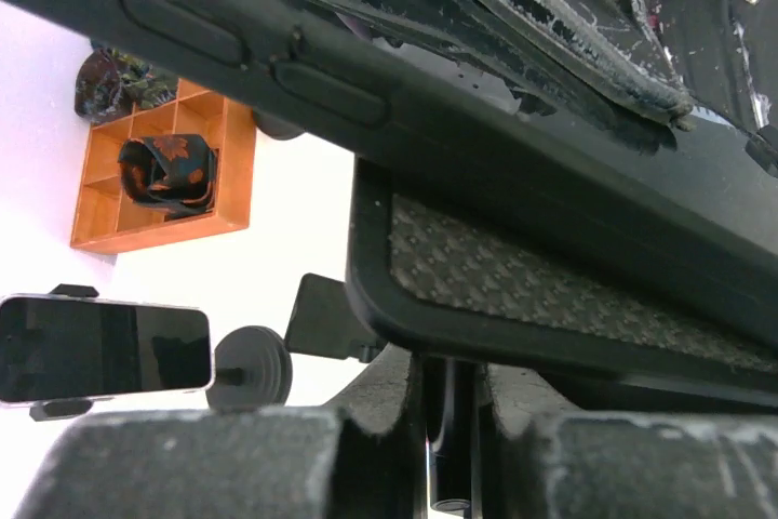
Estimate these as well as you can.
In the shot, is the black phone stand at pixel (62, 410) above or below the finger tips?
The black phone stand at pixel (62, 410) appears below the finger tips in the shot.
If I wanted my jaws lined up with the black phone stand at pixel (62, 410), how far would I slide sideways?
The off-center distance of the black phone stand at pixel (62, 410) from the gripper centerline is 10 inches to the left.
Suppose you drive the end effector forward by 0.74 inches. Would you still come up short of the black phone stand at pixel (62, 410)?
yes
